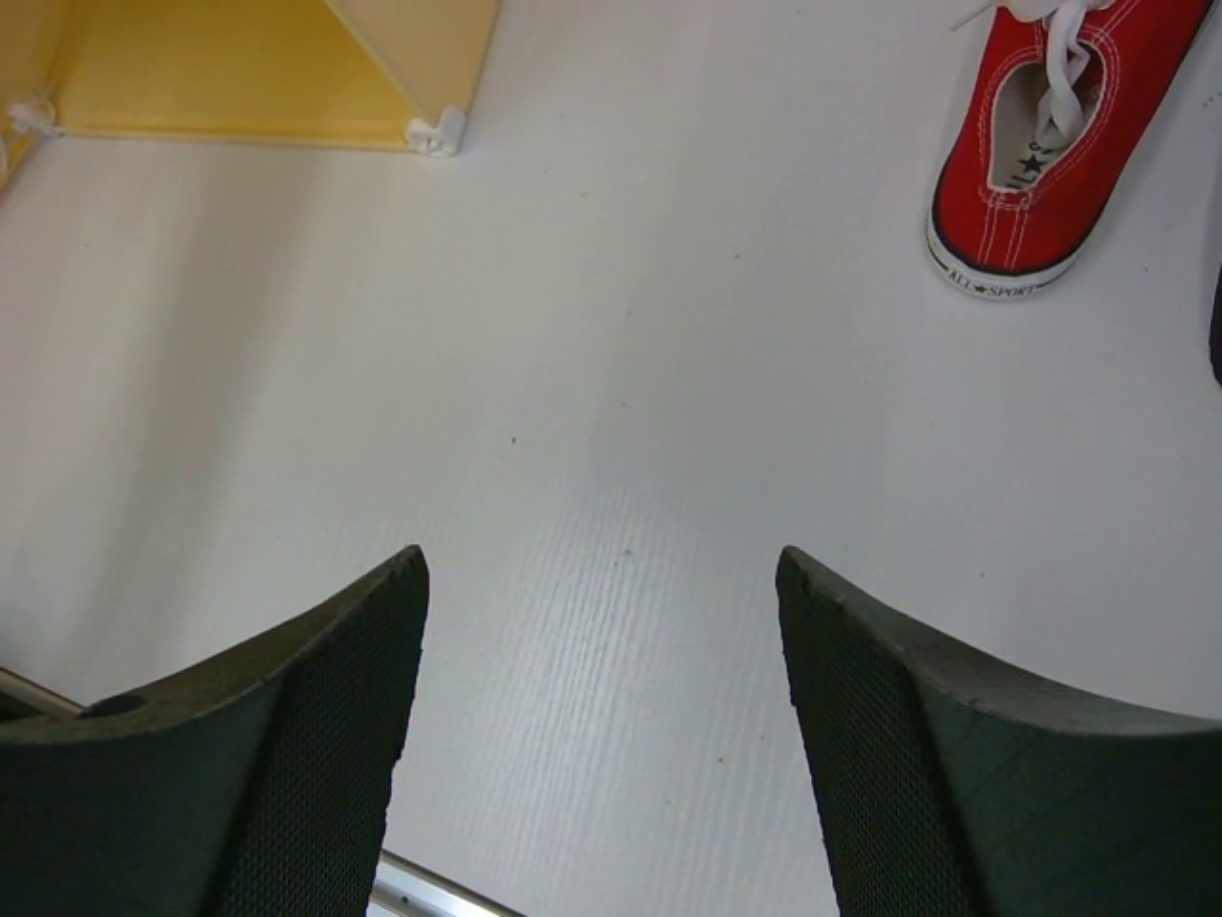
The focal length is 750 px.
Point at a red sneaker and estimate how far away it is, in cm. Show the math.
Position in the image: (1075, 77)
Edge pixels: (976, 86), (1123, 164)
Span in the image = √((1123 - 976)² + (164 - 86)²) = 166 px
Physical span ≈ 6.3 cm
Depth = focal length × physical span / span in the image = 750 × 6.3 / 166 = 28.5 cm
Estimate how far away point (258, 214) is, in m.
0.463
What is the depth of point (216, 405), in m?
0.439
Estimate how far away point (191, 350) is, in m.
0.455
